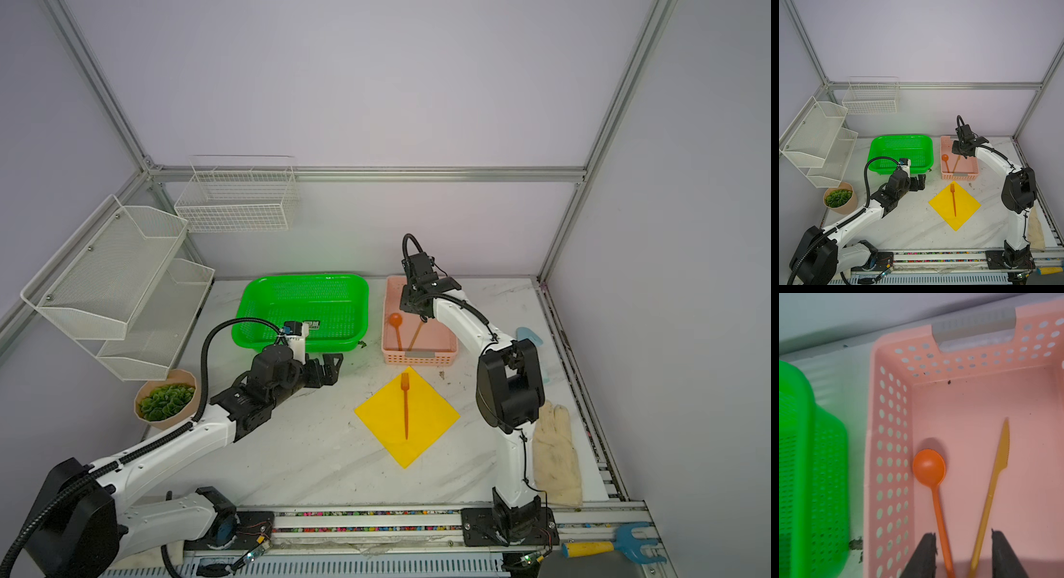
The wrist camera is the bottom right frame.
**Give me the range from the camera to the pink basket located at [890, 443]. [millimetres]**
Approximately 214 millimetres

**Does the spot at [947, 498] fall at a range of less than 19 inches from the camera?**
Yes

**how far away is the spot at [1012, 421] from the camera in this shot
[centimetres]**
Approximately 22.0 centimetres

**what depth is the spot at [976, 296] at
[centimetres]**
Approximately 26.2 centimetres

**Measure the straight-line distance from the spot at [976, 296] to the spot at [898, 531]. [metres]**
Approximately 0.299 metres

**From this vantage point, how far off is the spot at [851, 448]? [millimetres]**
Approximately 292 millimetres

